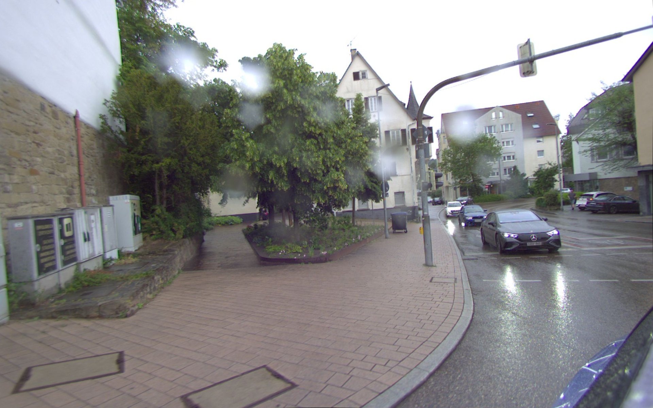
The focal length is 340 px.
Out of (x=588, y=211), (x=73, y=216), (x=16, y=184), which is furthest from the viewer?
(x=588, y=211)

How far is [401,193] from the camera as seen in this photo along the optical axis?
36.5 metres

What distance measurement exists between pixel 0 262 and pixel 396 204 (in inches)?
1153

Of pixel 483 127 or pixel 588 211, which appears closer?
pixel 588 211

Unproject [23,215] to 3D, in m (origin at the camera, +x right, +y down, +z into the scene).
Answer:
(-5.63, 0.27, 6.36)

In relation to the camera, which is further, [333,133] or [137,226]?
[333,133]

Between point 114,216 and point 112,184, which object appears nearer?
point 114,216

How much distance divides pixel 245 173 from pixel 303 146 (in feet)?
6.96

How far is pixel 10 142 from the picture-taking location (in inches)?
240

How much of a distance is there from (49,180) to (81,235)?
158cm

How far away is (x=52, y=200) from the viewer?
295 inches

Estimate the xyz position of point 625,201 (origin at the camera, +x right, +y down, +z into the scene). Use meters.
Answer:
(23.77, 0.10, 26.44)

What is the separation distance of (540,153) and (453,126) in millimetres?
16959

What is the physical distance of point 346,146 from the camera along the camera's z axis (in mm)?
13550

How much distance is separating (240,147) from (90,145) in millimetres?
4368

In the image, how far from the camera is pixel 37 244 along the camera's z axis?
532 cm

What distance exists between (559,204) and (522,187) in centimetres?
3104

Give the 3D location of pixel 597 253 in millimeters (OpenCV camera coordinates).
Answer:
(8526, 1600, 10459)

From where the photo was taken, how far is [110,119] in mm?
11904

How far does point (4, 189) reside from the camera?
19.1 feet

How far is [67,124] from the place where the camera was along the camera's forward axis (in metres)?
8.58

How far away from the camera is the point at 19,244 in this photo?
17.0 ft

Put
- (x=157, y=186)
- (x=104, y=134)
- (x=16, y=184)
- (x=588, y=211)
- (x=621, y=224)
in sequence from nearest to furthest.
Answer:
(x=16, y=184)
(x=104, y=134)
(x=157, y=186)
(x=621, y=224)
(x=588, y=211)
